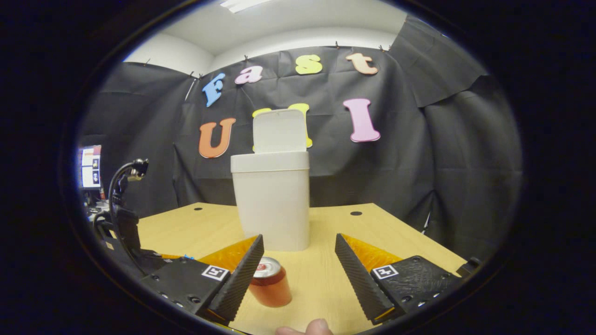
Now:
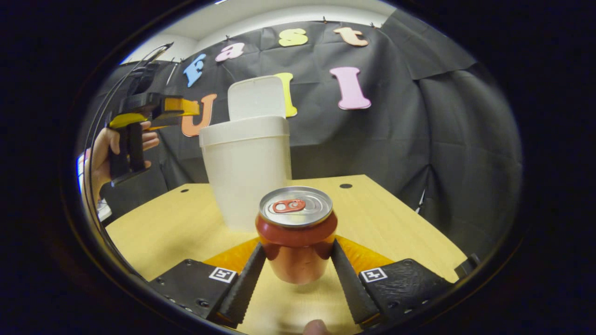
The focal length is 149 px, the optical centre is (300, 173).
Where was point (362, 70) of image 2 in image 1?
[372, 101]
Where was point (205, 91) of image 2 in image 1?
[224, 114]
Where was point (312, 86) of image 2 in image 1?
[327, 118]
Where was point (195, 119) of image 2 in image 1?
[213, 141]
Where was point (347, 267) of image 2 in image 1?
on the gripper
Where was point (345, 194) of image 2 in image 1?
[355, 220]
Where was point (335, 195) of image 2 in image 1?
[347, 221]
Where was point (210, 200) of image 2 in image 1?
[225, 221]
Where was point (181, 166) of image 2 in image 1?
[194, 184]
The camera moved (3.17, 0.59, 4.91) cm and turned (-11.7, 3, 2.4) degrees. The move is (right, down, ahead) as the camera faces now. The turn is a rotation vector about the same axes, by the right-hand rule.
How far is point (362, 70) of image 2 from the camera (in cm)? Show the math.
Match in image 1: (372, 101)
Lens distortion: too large to triangulate
Depth ≈ 55.1 cm
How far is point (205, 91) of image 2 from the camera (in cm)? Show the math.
Match in image 1: (224, 114)
Lens distortion: too large to triangulate
Depth ≈ 71.1 cm
